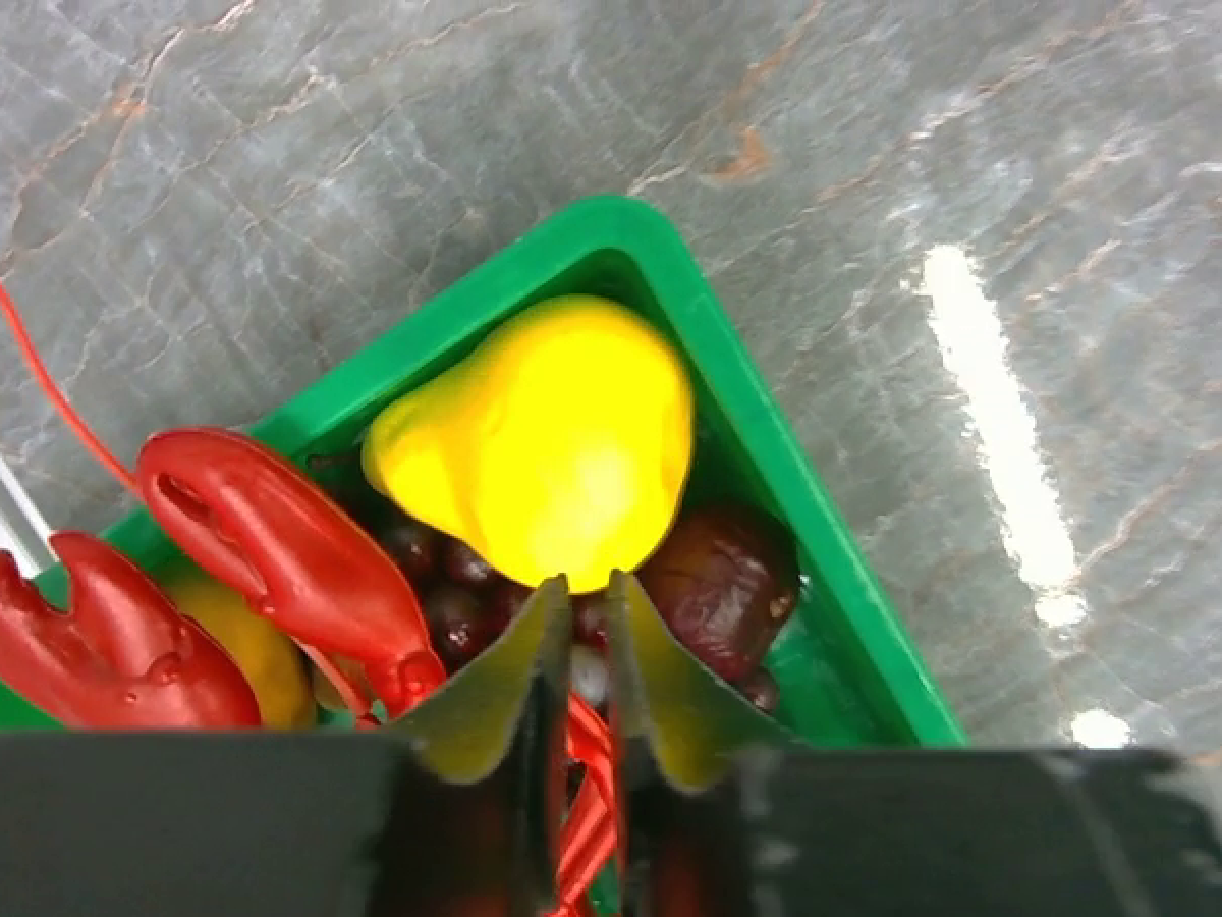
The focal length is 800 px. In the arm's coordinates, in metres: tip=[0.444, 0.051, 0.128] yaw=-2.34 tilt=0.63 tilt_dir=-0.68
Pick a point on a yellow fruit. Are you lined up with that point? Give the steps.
Yellow fruit: at (546, 449)
Spot straight below the gripper: (601, 523)
Error right in the image ~ -0.012 m
Error up in the image ~ 0.019 m
Image right, in the arm's axes = (cos(yaw), sin(yaw)) = (cos(-2.34), sin(-2.34)) = (-0.696, -0.718)
Image up, in the arm's axes = (-sin(yaw), cos(yaw)) = (0.718, -0.696)
Move = error right * image right + error up * image up = -0.012 * (-0.696, -0.718) + 0.019 * (0.718, -0.696) = (0.022, -0.005) m
Goal = tip + move = (0.444, 0.051) + (0.022, -0.005) = (0.466, 0.046) m
Length of the move = sqrt(0.022**2 + (-0.005)**2) = 0.023 m
Lined up (within 0.02 m)? 0.023 >= 0.02, so no
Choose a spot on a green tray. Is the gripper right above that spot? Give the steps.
Green tray: at (618, 235)
Spot straight below the gripper: (601, 523)
Error right in the image ~ 0.005 m
Error up in the image ~ 0.066 m
Image right, in the arm's axes = (cos(yaw), sin(yaw)) = (cos(-2.34), sin(-2.34)) = (-0.696, -0.718)
Image up, in the arm's axes = (-sin(yaw), cos(yaw)) = (0.718, -0.696)
Move = error right * image right + error up * image up = 0.005 * (-0.696, -0.718) + 0.066 * (0.718, -0.696) = (0.044, -0.050) m
Goal = tip + move = (0.444, 0.051) + (0.044, -0.050) = (0.488, 0.001) m
Length of the move = sqrt(0.044**2 + (-0.050)**2) = 0.067 m
Lined up (within 0.02 m)? 0.067 >= 0.02, so no
